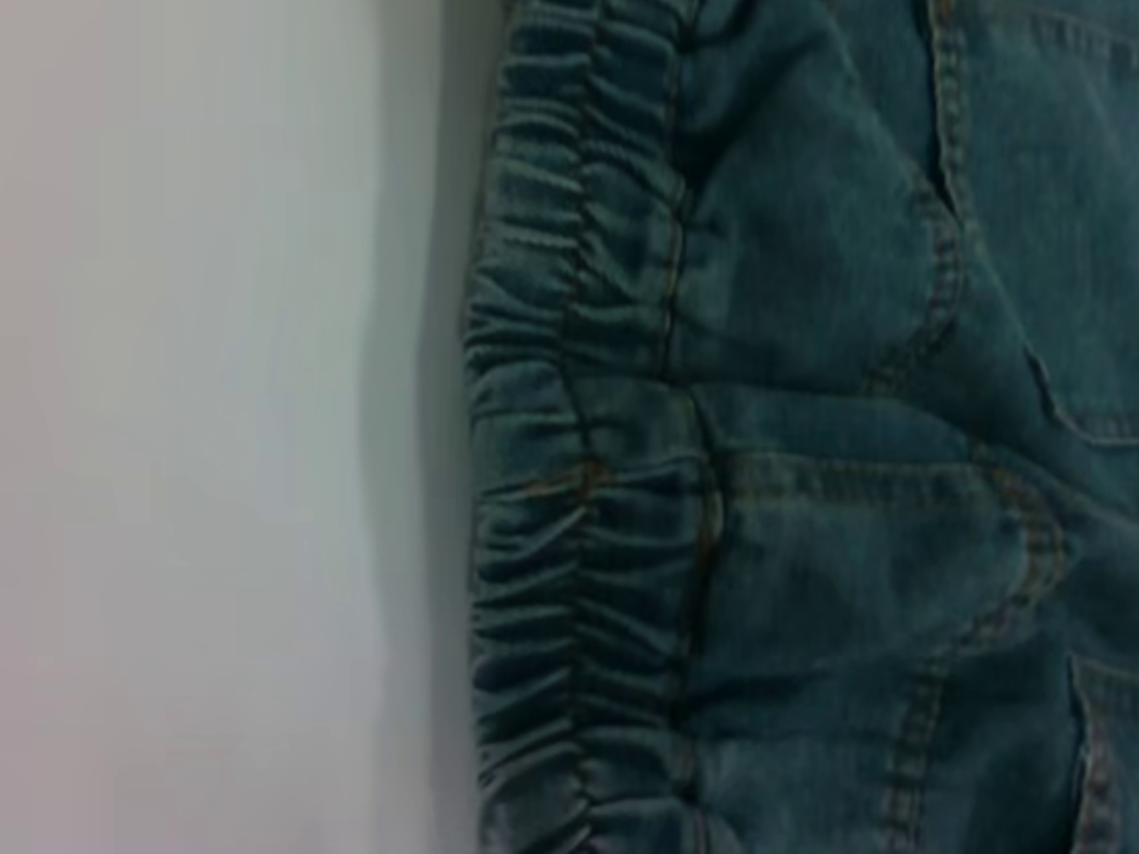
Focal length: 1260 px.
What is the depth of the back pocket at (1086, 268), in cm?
33.0
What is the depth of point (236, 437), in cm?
19.6
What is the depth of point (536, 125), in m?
0.225
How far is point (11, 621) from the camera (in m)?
0.175
